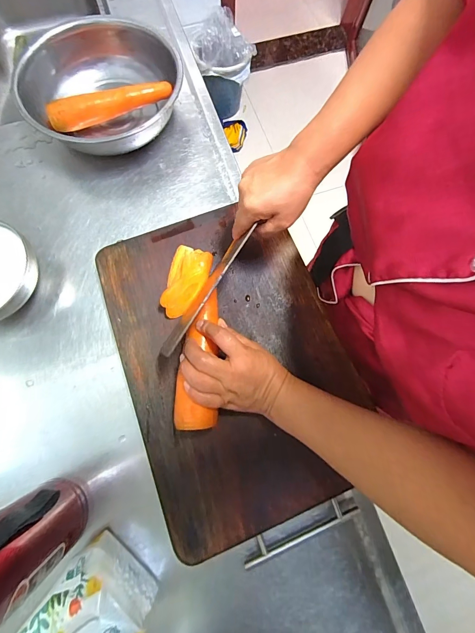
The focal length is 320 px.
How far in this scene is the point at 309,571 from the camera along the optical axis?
1.439 feet

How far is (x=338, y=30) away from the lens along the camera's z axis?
5.278 ft

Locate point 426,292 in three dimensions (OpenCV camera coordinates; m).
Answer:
(0.120, -0.019, 0.206)

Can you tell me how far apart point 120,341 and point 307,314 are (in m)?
0.255

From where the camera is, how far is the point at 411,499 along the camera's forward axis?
0.914 feet

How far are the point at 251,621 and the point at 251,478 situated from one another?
0.148 metres

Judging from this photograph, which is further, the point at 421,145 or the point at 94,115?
the point at 94,115

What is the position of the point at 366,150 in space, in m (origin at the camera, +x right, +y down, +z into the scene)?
(0.109, -0.144, 0.252)

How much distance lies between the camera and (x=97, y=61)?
0.495m

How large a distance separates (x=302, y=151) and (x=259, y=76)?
1.712 meters

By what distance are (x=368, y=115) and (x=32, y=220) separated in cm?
49.9

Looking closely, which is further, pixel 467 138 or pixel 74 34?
pixel 74 34

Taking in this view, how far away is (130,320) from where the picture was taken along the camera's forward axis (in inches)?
17.09

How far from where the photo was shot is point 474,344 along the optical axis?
195mm

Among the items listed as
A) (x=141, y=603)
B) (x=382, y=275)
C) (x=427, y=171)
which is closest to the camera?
(x=427, y=171)

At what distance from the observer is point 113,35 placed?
1.574ft

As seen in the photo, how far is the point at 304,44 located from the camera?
1.621m

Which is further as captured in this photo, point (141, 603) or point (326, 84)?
point (326, 84)

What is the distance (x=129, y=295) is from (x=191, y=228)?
0.431 feet

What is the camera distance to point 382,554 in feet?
1.450

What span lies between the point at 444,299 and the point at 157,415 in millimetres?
341

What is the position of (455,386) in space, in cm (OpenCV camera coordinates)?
(13.3, 3.8, 20.8)

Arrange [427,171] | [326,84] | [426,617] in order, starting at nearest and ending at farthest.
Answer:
1. [427,171]
2. [426,617]
3. [326,84]
